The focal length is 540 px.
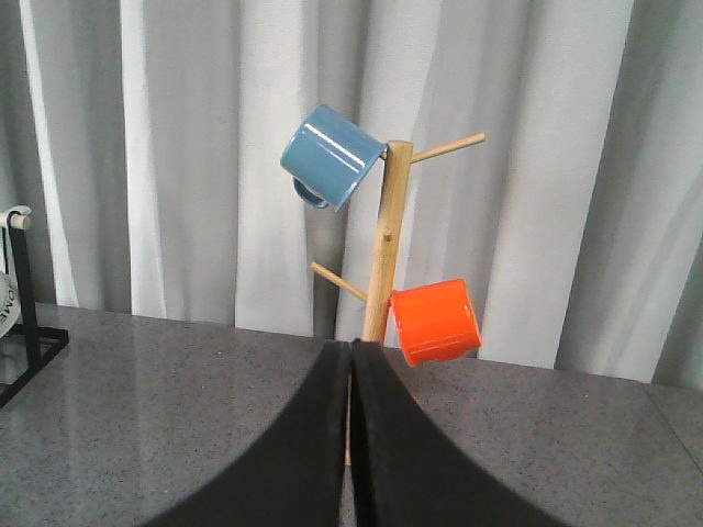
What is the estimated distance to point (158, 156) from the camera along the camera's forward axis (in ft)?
2.03

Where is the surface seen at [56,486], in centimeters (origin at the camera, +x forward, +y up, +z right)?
(44.9, -19.4, -24.0)

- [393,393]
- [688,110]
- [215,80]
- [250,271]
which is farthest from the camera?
[250,271]

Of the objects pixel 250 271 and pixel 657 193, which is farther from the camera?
pixel 250 271

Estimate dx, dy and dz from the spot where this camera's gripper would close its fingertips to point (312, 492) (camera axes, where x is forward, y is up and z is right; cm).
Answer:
(-5.2, 0.3, -0.7)

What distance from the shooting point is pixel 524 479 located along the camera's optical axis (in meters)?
0.51

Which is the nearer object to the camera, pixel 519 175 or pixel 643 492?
pixel 643 492

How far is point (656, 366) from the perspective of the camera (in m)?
0.69

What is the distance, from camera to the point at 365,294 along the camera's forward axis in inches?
20.27

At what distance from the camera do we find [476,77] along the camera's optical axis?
58.0 cm

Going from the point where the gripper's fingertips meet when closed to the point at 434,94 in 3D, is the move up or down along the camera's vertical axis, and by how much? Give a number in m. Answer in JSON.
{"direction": "up", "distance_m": 0.199}

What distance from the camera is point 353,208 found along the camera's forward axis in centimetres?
64.7

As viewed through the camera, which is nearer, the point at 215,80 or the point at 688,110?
the point at 688,110

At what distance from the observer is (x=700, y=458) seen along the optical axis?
0.56 metres

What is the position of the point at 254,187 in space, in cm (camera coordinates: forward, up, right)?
(64.8, 7.6, -11.2)

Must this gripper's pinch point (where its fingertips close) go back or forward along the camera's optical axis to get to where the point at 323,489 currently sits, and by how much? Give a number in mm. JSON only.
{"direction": "back", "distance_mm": 46}

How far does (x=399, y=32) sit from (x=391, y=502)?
0.56 metres

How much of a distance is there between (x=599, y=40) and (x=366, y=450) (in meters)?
0.56

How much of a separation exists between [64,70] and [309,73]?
0.901 feet

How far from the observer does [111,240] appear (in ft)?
2.32

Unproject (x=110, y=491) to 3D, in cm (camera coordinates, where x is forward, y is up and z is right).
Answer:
(45.1, -19.9, -19.6)

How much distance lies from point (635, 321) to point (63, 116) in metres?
0.71

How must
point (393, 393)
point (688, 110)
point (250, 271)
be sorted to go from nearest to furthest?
point (393, 393), point (688, 110), point (250, 271)

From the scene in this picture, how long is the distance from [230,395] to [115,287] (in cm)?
26.3

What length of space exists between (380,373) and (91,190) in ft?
2.18

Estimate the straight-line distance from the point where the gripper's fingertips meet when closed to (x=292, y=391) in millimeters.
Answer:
498

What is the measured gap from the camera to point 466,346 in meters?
0.49
